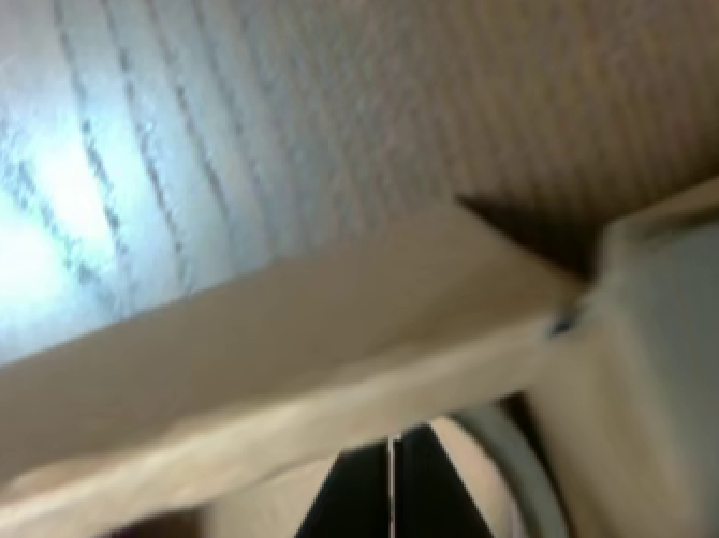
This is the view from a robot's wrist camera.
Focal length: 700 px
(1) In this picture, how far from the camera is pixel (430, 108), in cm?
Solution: It's about 13.3 cm away.
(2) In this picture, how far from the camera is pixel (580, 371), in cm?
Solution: It's about 13.6 cm away.
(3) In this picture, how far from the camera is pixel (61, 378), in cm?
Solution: It's about 13.7 cm away.
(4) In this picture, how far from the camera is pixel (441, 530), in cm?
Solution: It's about 6.5 cm away.
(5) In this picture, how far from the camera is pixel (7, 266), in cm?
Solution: It's about 14.3 cm away.
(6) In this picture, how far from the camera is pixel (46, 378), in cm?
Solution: It's about 13.9 cm away.
